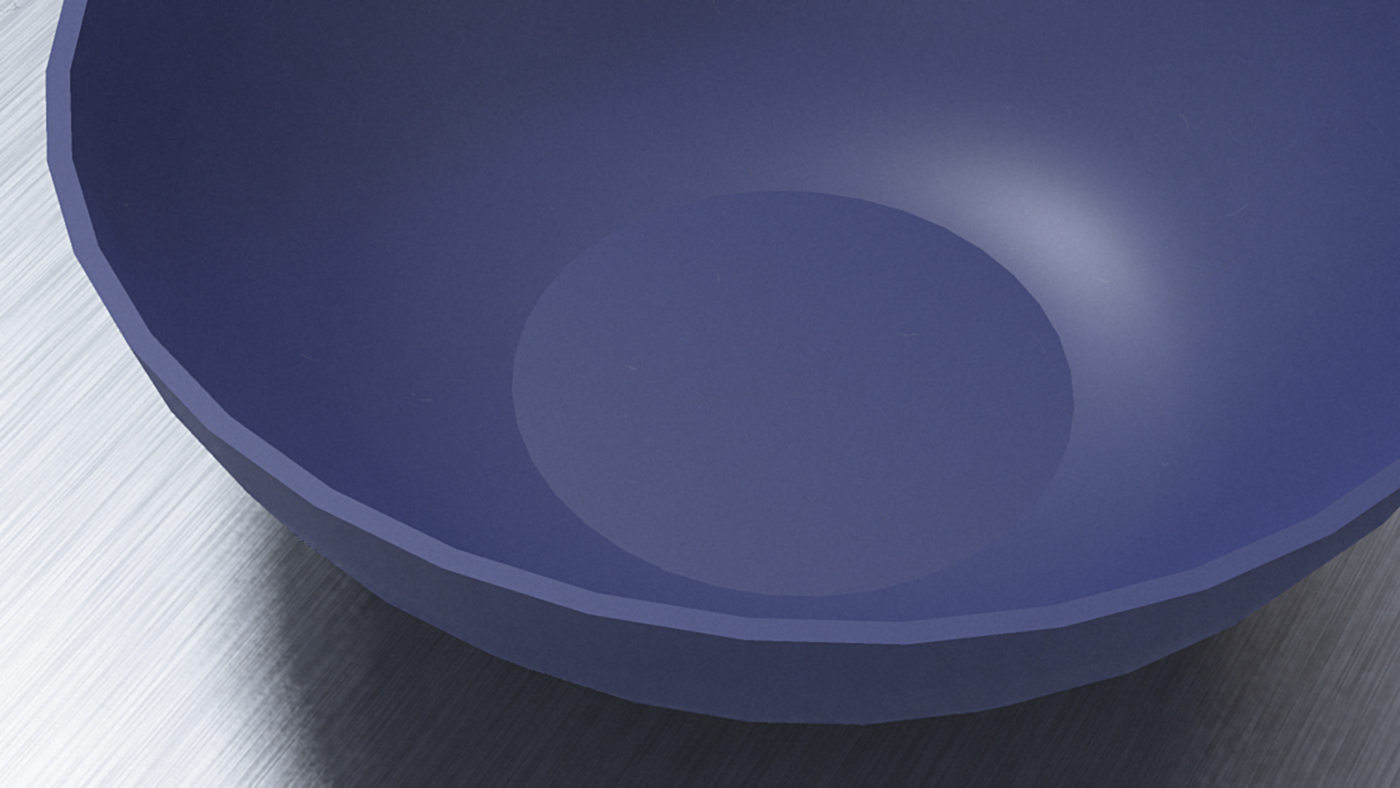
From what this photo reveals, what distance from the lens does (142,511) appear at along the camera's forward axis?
0.41m

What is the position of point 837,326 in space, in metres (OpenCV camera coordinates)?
(0.020, -0.010, 0.430)

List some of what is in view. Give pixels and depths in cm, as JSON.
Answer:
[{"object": "bowl", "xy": [767, 318], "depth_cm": 43.0}]

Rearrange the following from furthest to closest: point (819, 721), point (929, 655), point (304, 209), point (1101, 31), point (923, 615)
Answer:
point (1101, 31), point (304, 209), point (923, 615), point (819, 721), point (929, 655)

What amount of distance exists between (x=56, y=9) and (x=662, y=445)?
5.41 inches

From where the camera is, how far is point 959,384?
1.385 ft

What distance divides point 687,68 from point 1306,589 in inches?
4.89

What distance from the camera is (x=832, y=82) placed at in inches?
17.98

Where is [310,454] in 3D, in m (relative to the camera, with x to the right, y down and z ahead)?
(-0.050, 0.008, 0.384)

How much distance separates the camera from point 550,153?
447 millimetres

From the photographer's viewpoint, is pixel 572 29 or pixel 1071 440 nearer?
pixel 1071 440

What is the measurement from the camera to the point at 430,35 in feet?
1.45

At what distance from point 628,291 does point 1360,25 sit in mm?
110

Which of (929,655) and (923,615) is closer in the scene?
(929,655)

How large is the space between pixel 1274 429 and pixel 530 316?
106mm

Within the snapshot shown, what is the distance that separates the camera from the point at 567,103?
450 mm

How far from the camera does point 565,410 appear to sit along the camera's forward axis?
1.368ft

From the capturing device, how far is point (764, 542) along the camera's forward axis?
0.40m
